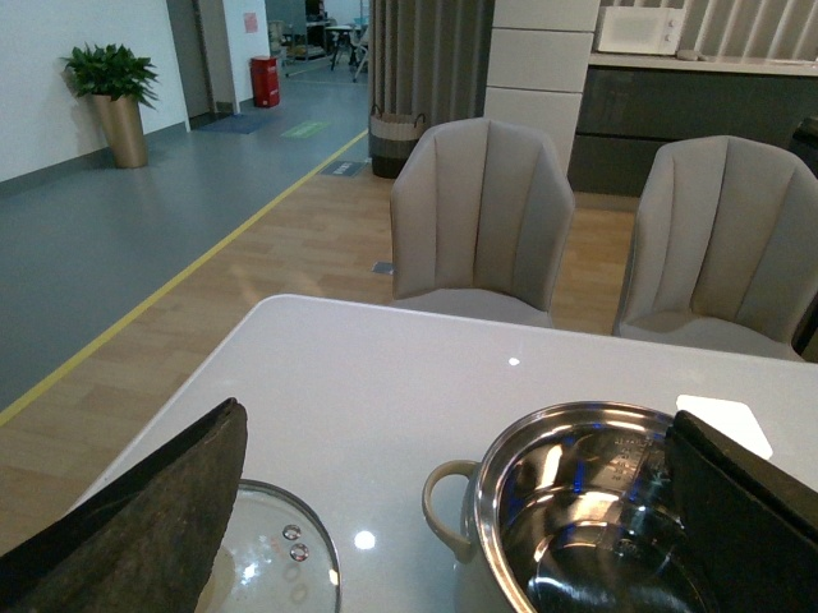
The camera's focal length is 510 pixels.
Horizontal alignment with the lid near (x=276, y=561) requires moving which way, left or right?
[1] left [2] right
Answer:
1
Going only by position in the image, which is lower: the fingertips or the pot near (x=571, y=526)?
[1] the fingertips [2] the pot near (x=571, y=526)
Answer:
2
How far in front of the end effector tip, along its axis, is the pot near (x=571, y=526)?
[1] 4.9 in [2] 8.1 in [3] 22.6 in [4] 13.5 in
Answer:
2
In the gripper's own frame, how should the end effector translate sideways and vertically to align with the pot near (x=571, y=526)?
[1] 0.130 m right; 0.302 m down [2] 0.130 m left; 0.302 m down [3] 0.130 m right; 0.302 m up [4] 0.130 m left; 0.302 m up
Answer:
1
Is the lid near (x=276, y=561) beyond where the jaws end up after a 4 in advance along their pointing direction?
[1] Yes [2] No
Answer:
1
